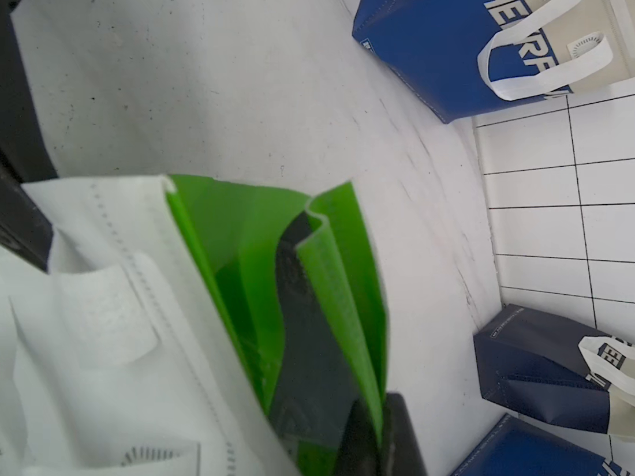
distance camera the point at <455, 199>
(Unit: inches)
Maybe 21.8 in.
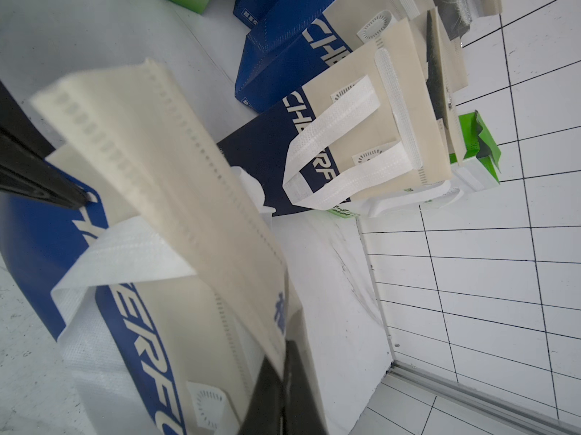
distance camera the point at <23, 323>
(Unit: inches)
Maybe 8.7 in.
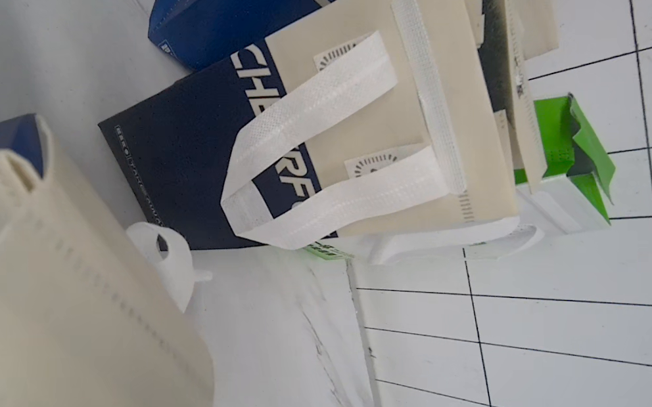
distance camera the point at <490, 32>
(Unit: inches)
Maybe 9.5 in.
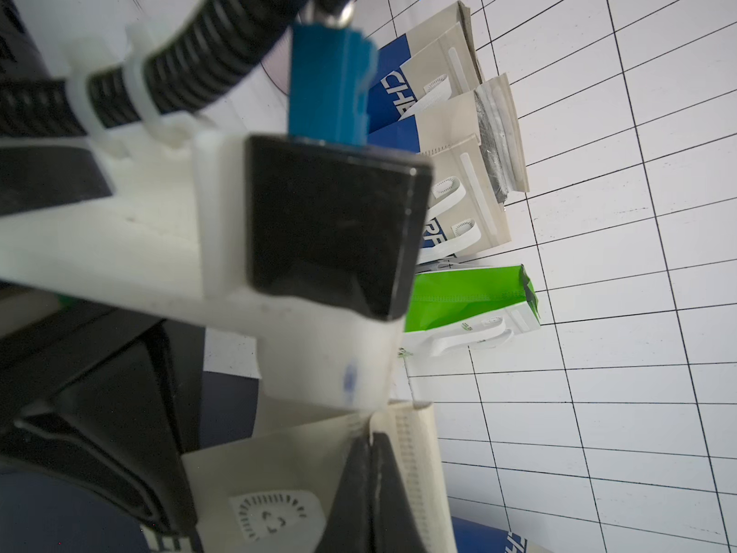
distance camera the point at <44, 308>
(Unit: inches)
Maybe 2.8 in.
